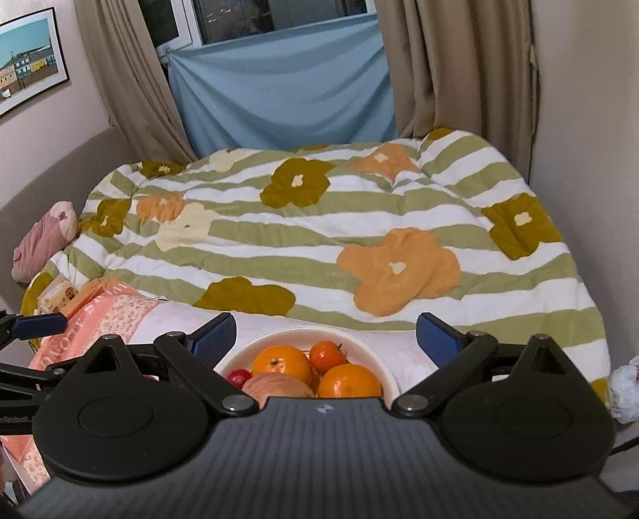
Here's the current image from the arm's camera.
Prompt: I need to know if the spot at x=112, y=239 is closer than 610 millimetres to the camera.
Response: no

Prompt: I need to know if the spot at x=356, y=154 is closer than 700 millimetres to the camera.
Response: no

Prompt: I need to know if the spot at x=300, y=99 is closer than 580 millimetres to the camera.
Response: no

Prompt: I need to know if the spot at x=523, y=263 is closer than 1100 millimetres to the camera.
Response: yes

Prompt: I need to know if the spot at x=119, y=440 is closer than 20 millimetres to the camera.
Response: no

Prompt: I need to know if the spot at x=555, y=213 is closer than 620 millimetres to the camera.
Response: no

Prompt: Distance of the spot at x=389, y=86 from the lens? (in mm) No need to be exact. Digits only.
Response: 1211

